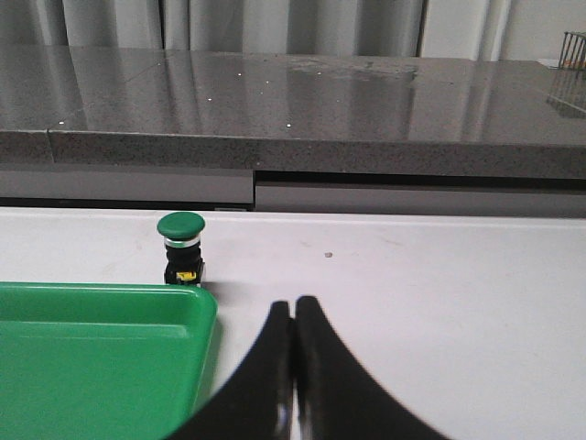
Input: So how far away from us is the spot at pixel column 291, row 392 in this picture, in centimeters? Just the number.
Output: 7.7
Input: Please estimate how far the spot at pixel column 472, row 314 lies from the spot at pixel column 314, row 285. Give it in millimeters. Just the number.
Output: 143
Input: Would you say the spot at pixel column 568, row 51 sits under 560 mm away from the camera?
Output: No.
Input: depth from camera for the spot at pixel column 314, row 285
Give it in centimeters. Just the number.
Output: 43.0
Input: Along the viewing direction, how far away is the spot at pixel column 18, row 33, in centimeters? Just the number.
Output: 107.6
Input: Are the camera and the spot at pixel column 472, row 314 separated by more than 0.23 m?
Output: Yes.
